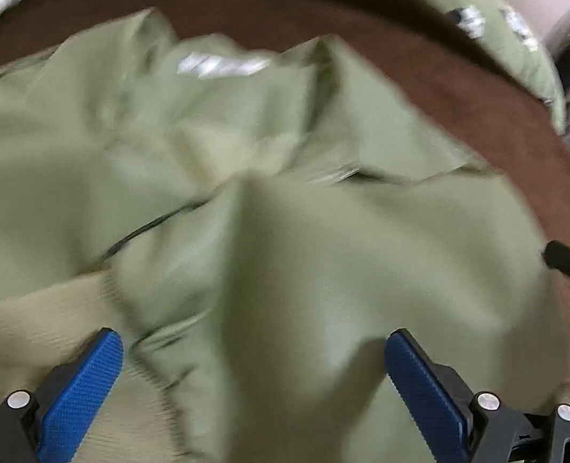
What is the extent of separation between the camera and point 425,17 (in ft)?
1.434

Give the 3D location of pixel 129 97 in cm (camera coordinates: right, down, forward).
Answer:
(-9.9, -8.9, 18.5)

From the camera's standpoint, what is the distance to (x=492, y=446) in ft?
0.167

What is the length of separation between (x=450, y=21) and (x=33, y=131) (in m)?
0.612

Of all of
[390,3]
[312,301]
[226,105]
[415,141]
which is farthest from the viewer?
[390,3]

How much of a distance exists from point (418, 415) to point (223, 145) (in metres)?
0.178

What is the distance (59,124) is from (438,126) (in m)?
0.357

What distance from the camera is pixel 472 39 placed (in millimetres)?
465

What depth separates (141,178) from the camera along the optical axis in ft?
0.483

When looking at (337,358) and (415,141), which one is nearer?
(337,358)

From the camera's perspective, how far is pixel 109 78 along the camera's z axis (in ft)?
0.602

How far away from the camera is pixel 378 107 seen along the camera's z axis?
0.818ft

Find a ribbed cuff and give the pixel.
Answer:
(35,315)

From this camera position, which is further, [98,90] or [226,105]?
[226,105]

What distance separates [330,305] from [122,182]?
111 millimetres

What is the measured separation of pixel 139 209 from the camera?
145 mm

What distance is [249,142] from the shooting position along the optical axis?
211mm

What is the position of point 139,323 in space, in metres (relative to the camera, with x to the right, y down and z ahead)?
(-0.054, 0.034, 0.111)
